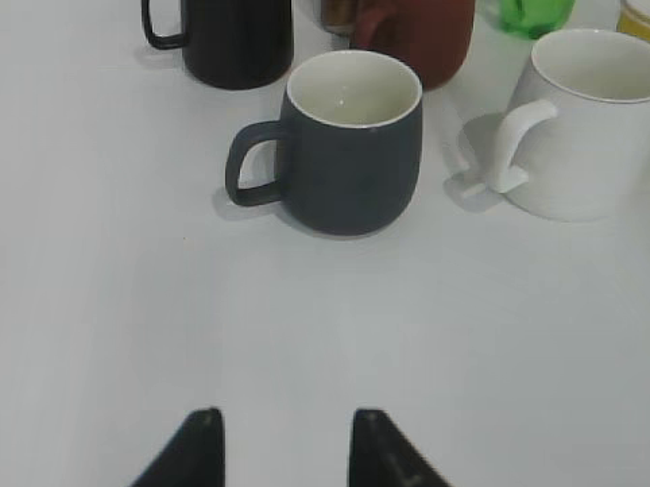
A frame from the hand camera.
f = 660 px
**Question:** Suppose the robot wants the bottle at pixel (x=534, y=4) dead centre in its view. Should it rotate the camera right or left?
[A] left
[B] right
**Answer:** B

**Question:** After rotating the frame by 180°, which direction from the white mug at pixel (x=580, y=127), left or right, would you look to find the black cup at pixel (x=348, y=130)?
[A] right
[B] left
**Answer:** A

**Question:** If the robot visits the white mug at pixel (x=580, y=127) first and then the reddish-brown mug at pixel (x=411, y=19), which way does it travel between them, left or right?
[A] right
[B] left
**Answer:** B

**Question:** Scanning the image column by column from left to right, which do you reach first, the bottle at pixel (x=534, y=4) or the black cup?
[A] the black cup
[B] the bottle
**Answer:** A

